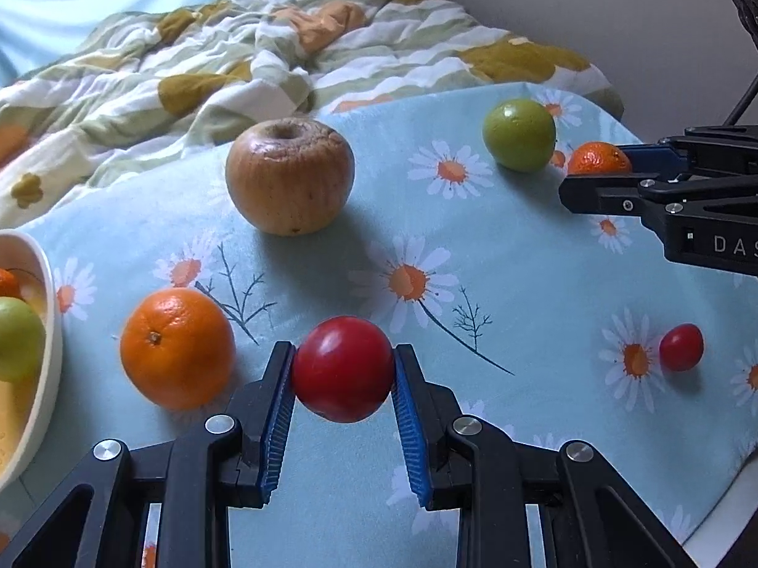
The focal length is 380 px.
If this photo were printed as a transparency, would the large orange near (x=178, y=349) appear on the right or left when viewed face-up?

left

If the image is rotated 180 degrees, which side of the green apple near (x=520, y=135) does the red tomato near (x=342, y=368) end up on: right or left?

right

If the image centre were the origin and the x-axis pointed left, would the green apple near (x=520, y=135)'s x value be positive or negative?

negative

Would a block dropped immediately to the image-right of the red tomato near (x=342, y=368) crowd the space between the red tomato near (x=342, y=368) and the large orange near (x=178, y=349)?

no

Working up from the photo's lower edge, would the green apple near (x=520, y=135) be met sooner than the red tomato near (x=342, y=368)?

no

